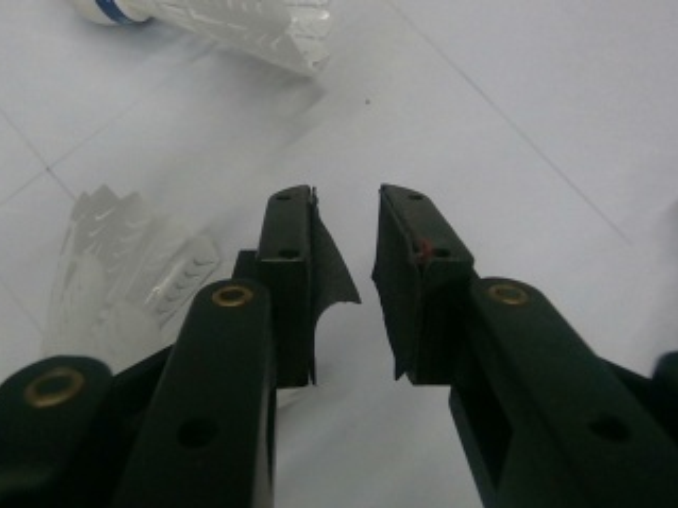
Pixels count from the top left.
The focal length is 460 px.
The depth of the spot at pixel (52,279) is 13.2cm.
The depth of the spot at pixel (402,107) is 15.2cm.
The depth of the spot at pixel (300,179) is 14.4cm.
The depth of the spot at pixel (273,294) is 8.2cm.
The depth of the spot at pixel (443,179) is 14.8cm.
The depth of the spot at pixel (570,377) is 6.2cm.
